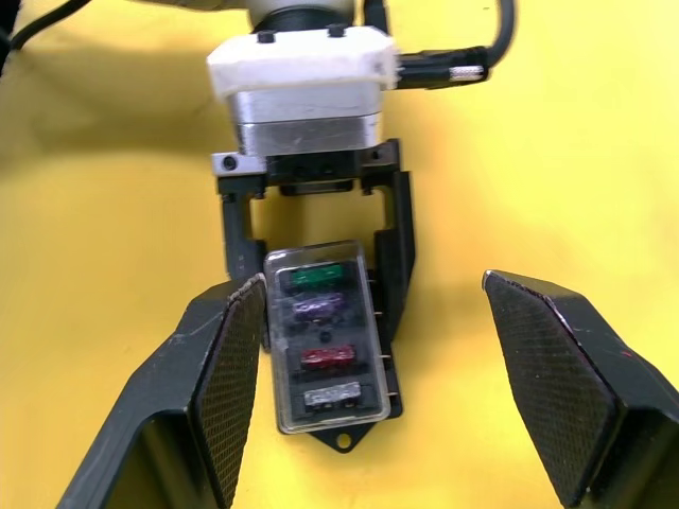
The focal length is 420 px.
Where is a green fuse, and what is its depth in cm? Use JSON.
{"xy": [326, 275], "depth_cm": 15.7}
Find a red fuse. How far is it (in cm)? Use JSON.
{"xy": [337, 355], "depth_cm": 14.4}
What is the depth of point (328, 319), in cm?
15.0
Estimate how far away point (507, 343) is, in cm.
9.6
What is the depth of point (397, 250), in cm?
16.9
